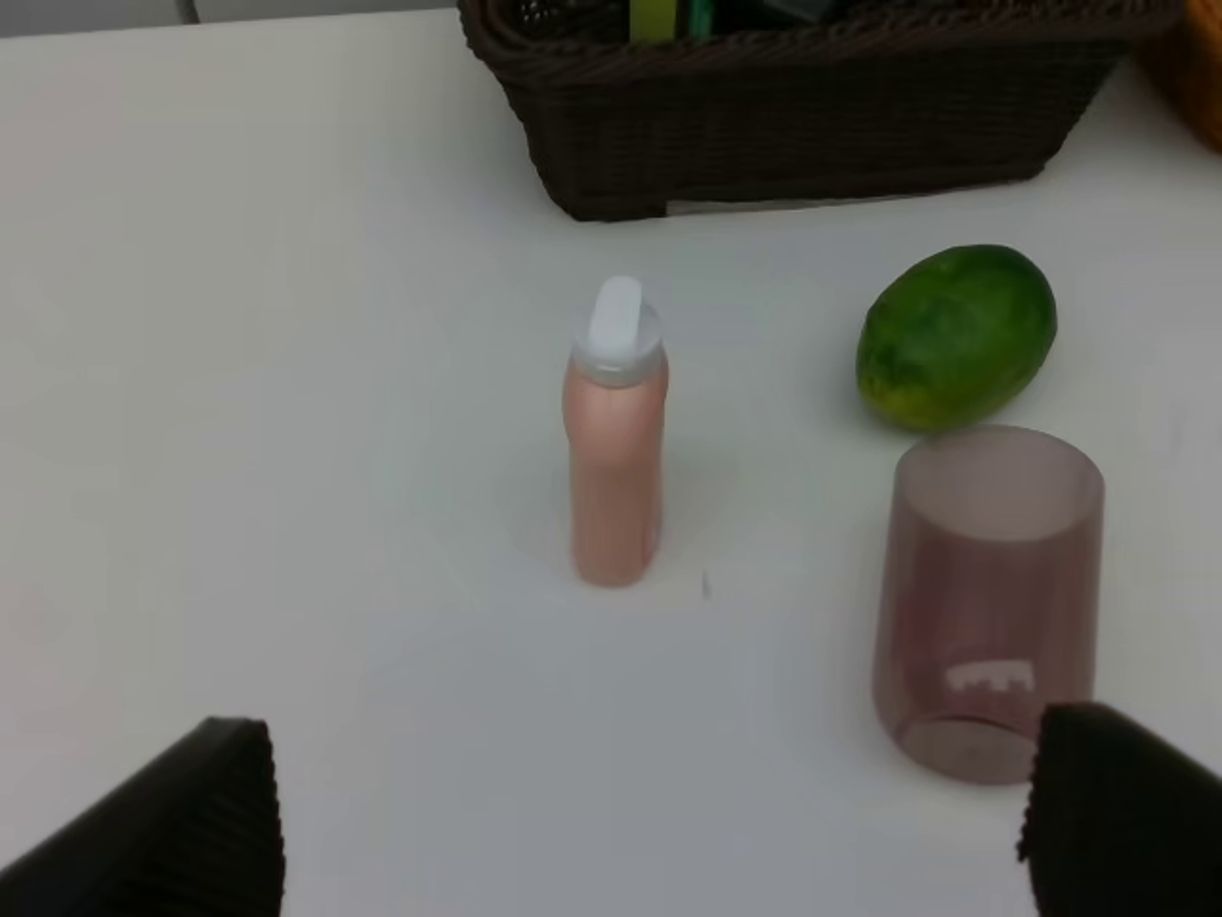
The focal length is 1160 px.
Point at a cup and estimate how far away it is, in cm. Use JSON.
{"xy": [986, 602], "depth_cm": 33.7}
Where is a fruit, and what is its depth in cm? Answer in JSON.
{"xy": [955, 337], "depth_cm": 41.3}
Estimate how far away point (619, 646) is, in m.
0.396
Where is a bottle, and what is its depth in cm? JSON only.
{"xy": [615, 461], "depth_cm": 35.2}
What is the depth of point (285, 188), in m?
0.554
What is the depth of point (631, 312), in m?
0.333
